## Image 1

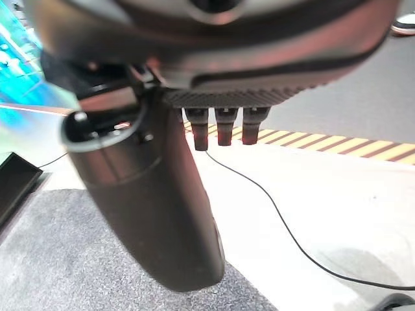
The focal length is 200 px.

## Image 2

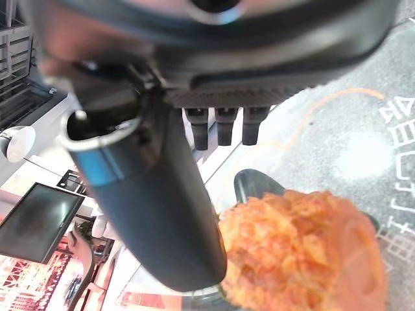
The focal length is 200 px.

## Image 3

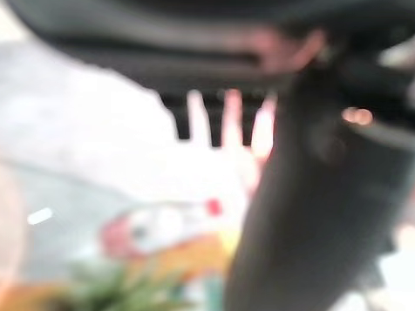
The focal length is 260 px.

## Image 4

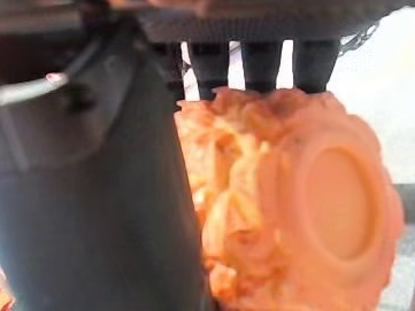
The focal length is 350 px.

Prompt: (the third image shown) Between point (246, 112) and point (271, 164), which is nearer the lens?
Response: Point (271, 164)

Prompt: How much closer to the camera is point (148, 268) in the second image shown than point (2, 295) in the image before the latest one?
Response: 5.9 inches

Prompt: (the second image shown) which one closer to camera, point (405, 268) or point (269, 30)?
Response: Point (269, 30)

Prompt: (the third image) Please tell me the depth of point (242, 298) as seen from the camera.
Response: 3.5 inches

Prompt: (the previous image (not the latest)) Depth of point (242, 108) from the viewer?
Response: 4.5 inches

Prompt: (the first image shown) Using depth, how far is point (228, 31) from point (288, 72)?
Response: 0.8 inches

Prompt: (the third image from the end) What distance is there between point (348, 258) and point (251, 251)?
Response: 1.7 inches

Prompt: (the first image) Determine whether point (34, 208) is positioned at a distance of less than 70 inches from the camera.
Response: Yes

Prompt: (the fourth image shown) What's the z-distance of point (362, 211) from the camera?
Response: 3.8 inches

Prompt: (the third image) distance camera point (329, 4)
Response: 1.8 inches

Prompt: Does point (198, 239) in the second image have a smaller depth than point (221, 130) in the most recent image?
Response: Yes

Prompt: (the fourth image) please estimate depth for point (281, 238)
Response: 3.5 inches

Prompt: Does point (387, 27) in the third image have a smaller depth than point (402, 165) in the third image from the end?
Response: Yes

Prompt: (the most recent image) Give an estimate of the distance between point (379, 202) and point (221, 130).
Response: 2.0 inches

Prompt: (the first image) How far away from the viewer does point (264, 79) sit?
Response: 2.2 inches

